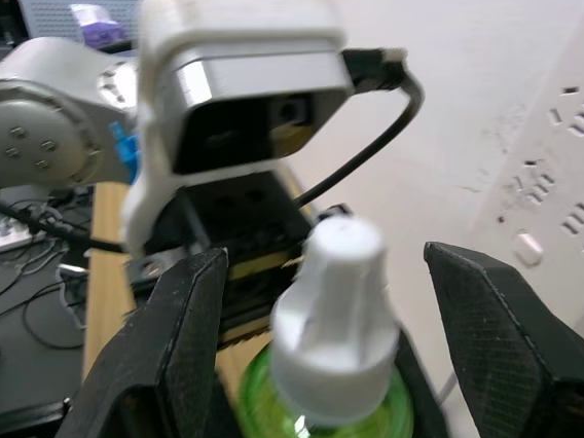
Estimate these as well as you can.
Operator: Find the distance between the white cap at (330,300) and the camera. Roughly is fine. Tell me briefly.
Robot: 9 cm from the camera.
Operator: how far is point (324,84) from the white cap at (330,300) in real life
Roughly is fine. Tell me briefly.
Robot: Straight line: 5 cm.
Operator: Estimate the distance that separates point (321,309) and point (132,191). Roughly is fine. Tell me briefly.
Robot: Approximately 8 cm.
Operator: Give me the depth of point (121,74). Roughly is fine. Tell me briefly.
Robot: 19 cm.
